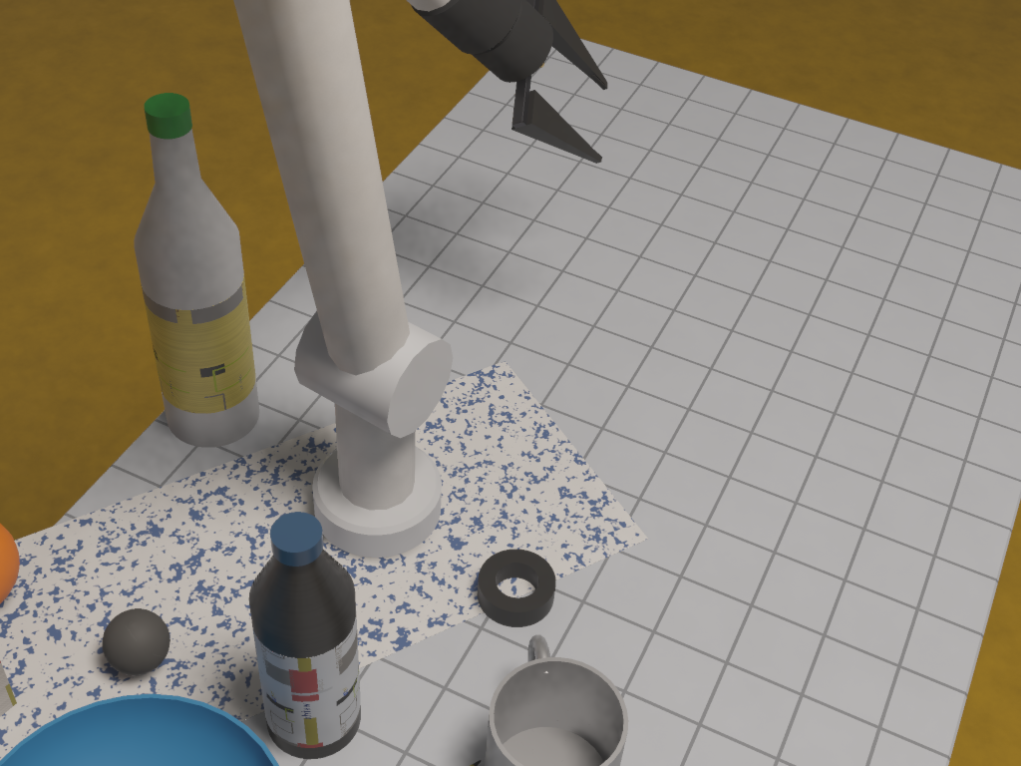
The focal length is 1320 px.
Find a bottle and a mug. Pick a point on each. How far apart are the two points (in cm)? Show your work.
Bottle: at (193, 290), depth ≈ 95.7 cm
Mug: at (555, 714), depth ≈ 89.5 cm
Difference in the image plane ≈ 39.0 cm
Depth difference = 95.7 − 89.5 = 6.2 cm
Total distance = √(difference in the image plane² + depth difference²) = √(39.0² + 6.2²) = 39.5 cm
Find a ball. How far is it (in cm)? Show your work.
Location: (136, 641)
Edge pixels: (102, 641), (170, 641)
Size in pixels = 170 − 102 = 68 px
Actual size ≈ 4.5 cm
Distance from the camera = focal length × actual size / size in pixels = 1320 × 4.5 / 68 = 87.4 cm
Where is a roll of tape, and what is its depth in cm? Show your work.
Location: (515, 606)
Edge pixels: (478, 587), (554, 587)
Size in pixels = 554 − 478 = 76 px
Actual size ≈ 5.6 cm
Distance from the camera = focal length × actual size / size in pixels = 1320 × 5.6 / 76 = 97.3 cm
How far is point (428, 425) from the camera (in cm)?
110.5
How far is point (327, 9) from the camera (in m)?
0.656
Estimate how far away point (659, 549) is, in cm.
102.6
